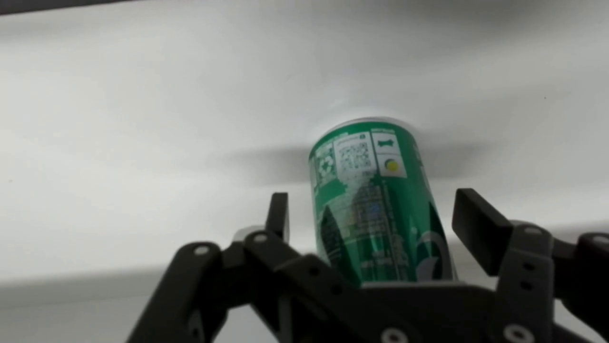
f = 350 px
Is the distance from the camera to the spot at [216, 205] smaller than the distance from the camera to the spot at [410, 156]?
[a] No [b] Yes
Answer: a
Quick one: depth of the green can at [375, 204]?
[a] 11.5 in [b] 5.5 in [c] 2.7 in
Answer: b
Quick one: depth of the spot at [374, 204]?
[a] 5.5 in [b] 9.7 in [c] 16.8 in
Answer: a
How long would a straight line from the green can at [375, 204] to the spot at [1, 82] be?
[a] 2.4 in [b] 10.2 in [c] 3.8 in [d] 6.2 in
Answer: d
